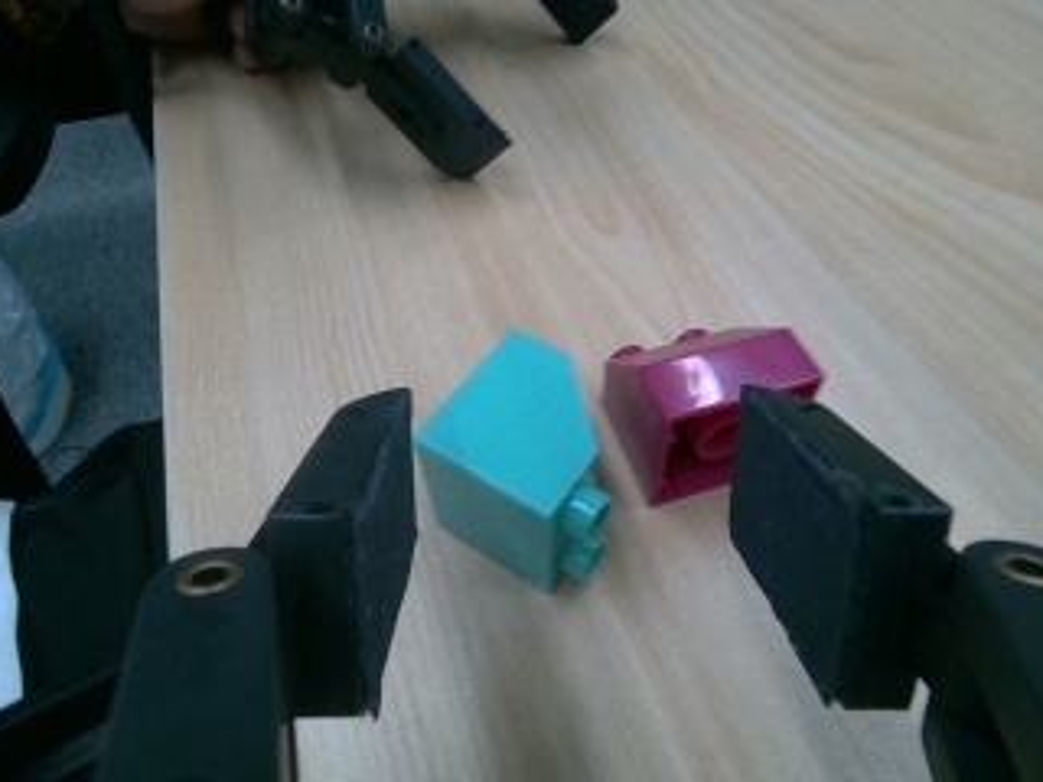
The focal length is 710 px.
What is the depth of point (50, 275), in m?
1.234
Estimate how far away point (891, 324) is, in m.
0.178
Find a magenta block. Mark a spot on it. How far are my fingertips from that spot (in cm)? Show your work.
Where the fingertips would meet: at (573, 432), depth ~ 11.2 cm
Magenta block: at (708, 408), depth ~ 12.7 cm
Forward = object depth - fingertip depth = 12.7 - 11.2 = 1.5 cm
Right of the fingertips ~ 2.5 cm
Down from the fingertips ~ -0.3 cm
Distance = sqrt(forward**2 + right**2 + down**2) = sqrt(1.5**2 + 2.5**2 + (-0.3)**2) = 2.9 cm
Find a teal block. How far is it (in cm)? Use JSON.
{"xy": [510, 454], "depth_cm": 12.2}
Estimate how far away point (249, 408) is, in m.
0.170
